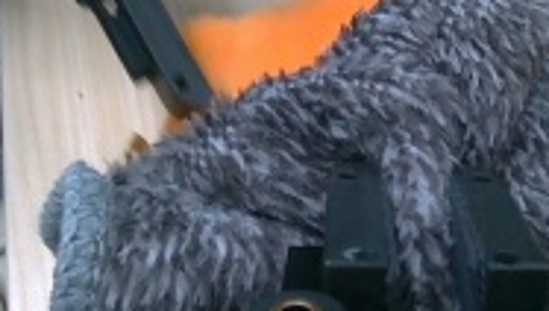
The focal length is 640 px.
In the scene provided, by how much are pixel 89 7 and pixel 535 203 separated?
0.397 feet

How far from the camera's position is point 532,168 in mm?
100

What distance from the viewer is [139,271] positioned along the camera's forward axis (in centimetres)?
8.9

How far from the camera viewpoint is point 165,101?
0.17 metres

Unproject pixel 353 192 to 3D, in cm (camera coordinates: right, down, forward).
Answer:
(1.1, 0.5, 8.6)

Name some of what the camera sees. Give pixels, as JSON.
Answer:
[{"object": "orange cushion", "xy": [280, 33]}, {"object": "grey cloth", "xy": [430, 77]}]

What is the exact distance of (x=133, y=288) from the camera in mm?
89

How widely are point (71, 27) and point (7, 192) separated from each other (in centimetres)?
10.0

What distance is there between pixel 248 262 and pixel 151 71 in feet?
0.29

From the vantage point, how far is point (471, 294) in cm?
7.5

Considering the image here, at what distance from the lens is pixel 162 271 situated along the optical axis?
88 mm

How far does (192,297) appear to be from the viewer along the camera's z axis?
3.42 inches

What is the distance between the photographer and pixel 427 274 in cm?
8.1

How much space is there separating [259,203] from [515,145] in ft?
0.14

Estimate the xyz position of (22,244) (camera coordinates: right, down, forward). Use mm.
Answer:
(-87, 31, 231)
